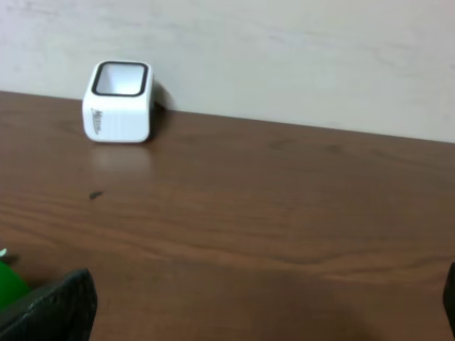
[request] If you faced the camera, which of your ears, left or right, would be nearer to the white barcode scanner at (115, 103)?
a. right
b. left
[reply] a
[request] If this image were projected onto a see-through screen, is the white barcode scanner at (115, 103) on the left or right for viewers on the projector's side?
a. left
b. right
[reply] a
